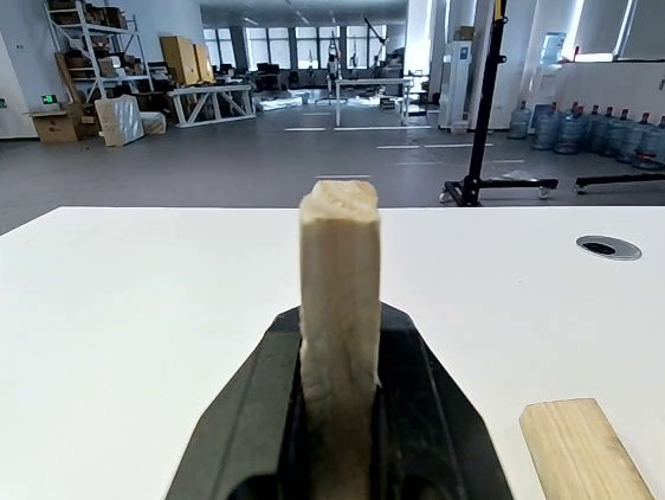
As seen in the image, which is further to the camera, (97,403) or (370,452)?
(97,403)

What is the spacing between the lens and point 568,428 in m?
0.154

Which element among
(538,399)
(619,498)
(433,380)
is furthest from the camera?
(538,399)

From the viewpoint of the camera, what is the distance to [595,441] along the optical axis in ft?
0.486

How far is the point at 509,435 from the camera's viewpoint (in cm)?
17.1

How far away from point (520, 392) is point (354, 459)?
0.173m

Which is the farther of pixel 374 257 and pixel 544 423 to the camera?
pixel 544 423

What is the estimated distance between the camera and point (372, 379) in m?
0.060

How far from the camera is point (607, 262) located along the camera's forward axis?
318 mm

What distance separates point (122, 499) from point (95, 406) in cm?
6.7

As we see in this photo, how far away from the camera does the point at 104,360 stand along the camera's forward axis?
0.241 metres

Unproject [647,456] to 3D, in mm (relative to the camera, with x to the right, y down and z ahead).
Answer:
(153, 100, 158)

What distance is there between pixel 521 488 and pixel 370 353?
0.149 m

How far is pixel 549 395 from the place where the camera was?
19.2cm

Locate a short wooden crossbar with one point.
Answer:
(340, 257)

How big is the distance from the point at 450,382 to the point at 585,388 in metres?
0.197

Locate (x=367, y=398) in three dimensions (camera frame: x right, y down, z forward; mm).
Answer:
(6, 26, 60)

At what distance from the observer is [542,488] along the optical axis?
145 mm
